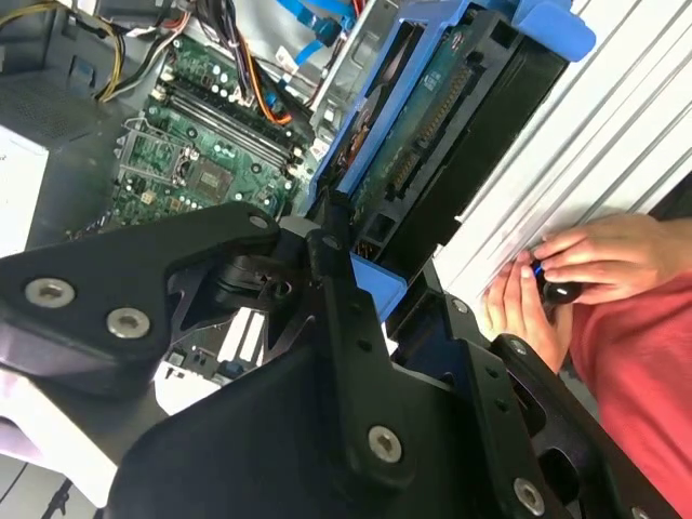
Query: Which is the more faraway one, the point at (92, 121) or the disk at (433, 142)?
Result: point at (92, 121)
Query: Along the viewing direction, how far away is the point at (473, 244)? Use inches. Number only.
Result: 20.6
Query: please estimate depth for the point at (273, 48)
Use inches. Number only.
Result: 16.7
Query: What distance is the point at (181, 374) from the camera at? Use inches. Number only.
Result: 15.8
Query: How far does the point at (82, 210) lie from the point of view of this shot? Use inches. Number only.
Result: 17.1
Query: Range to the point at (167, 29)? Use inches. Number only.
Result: 15.8
